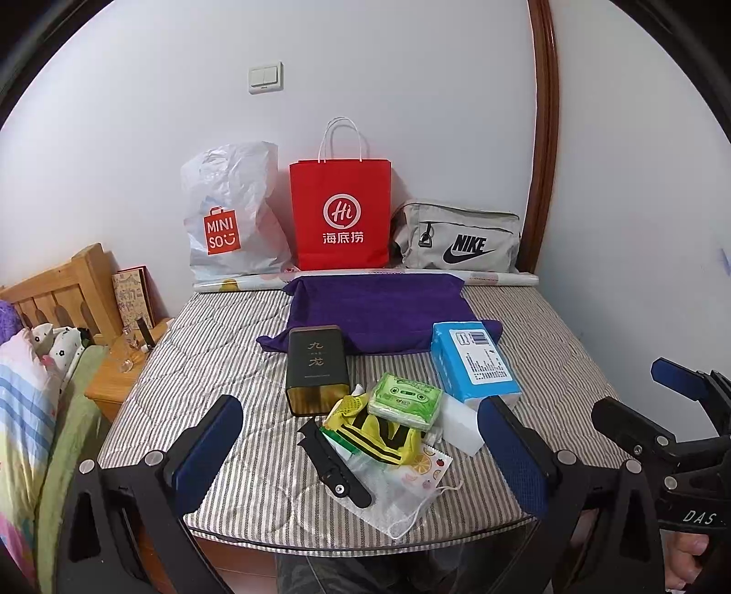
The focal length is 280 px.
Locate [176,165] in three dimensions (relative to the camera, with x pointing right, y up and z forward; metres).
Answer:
(-0.520, 0.427, 0.575)

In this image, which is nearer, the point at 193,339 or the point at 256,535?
the point at 256,535

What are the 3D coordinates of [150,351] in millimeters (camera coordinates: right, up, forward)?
(-648, -102, 680)

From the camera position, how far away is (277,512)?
24.7cm

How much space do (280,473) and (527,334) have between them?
0.52 meters

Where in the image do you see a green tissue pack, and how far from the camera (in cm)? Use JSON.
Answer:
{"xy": [405, 401], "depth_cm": 29.4}

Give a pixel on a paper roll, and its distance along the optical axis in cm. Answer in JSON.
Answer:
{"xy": [498, 276], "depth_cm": 65.5}

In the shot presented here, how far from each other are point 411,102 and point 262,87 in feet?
1.27

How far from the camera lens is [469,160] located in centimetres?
66.7

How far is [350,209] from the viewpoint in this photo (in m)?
0.61

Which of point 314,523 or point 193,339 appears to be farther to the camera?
point 193,339

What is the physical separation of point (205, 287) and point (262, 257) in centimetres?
16.2

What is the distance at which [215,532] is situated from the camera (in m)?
0.21

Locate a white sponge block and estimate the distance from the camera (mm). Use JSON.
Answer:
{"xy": [459, 423], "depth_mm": 299}

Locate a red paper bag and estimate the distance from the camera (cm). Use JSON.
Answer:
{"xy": [340, 214], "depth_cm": 61.7}

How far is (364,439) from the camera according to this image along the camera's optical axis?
0.28 meters

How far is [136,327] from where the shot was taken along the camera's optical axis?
0.67m

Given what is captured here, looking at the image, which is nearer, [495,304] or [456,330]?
[456,330]

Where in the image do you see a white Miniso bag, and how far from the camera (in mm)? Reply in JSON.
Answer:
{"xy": [228, 214], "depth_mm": 529}

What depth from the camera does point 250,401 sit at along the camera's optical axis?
0.37 meters

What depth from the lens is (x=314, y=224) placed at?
0.63 metres

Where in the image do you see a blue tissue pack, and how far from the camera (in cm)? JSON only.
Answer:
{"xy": [475, 361], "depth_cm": 36.4}

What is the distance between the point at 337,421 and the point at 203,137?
0.76 meters
